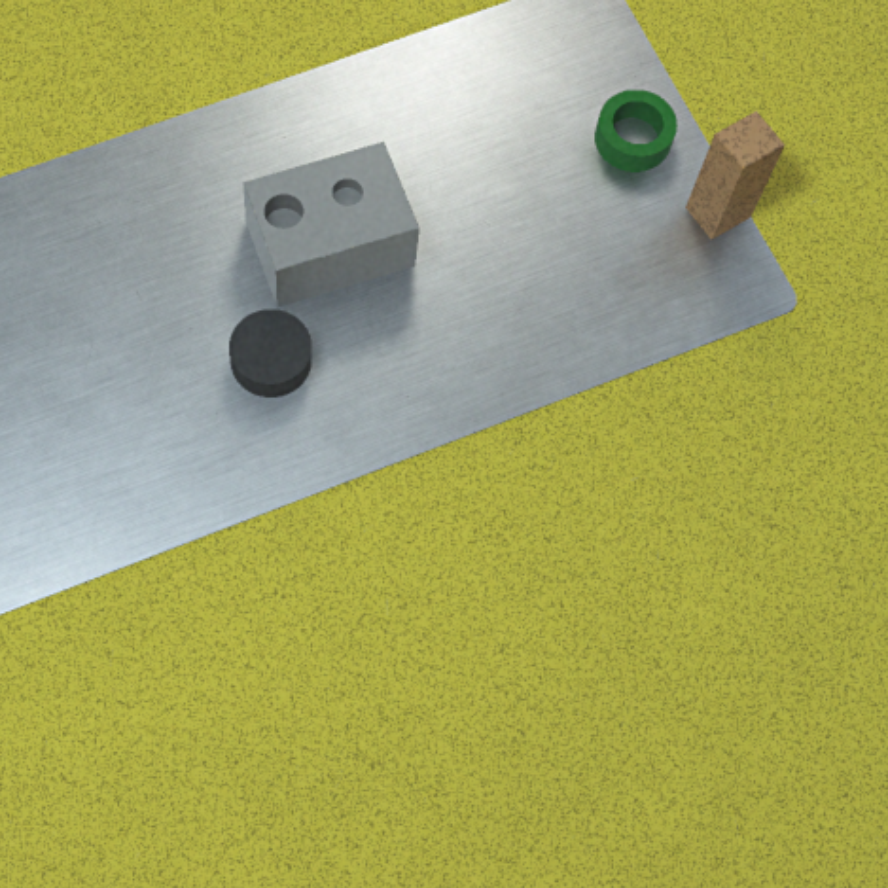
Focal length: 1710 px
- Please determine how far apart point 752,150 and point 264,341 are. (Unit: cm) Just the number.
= 30.6
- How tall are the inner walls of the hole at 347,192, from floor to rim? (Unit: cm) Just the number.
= 1.0
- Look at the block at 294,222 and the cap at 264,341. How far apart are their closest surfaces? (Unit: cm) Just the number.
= 1.1
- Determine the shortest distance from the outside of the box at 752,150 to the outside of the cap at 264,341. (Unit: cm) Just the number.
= 25.6
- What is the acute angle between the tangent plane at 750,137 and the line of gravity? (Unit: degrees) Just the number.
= 90
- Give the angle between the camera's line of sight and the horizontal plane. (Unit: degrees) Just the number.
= 67
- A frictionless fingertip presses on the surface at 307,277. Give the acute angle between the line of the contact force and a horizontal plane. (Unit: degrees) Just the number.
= 0
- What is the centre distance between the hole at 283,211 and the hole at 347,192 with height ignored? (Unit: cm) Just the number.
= 4.0
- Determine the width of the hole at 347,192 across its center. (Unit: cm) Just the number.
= 1.9
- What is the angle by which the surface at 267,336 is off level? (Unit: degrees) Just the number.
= 0
